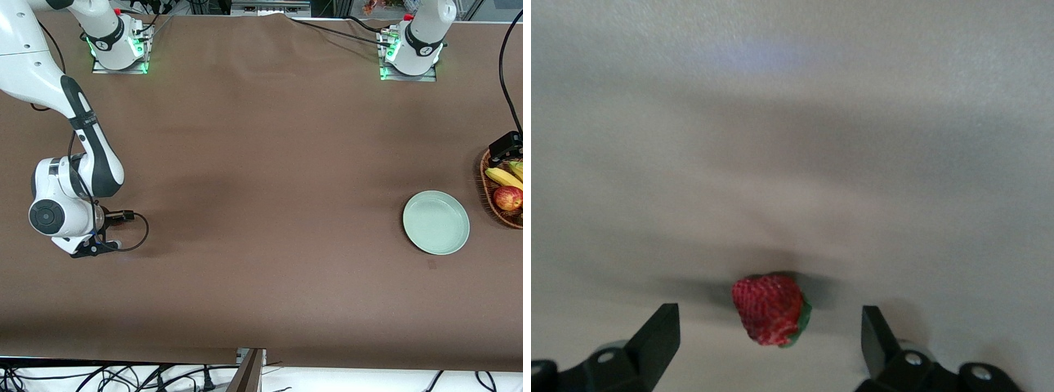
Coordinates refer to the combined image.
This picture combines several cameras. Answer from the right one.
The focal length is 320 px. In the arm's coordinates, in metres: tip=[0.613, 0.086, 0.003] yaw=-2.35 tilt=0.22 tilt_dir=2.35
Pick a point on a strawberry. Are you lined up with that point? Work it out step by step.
Strawberry: pixel (770, 308)
Spot straight below the gripper: (773, 312)
Error right in the picture ≈ 0.000 m
Error up in the picture ≈ 0.017 m
Picture right, in the arm's axes = (cos(yaw), sin(yaw)) = (cos(-2.35), sin(-2.35)) = (-0.703, -0.711)
Picture up, in the arm's axes = (-sin(yaw), cos(yaw)) = (0.711, -0.703)
Move = error right * picture right + error up * picture up = 0.000 * (-0.703, -0.711) + 0.017 * (0.711, -0.703) = (0.012, -0.012) m
New position = tip + move = (0.613, 0.086) + (0.012, -0.012) = (0.625, 0.074) m
Distance to move = sqrt(0.012^2 + (-0.012)^2) = 0.017 m
Lined up (within 0.02 m)? 0.017 < 0.02, so yes
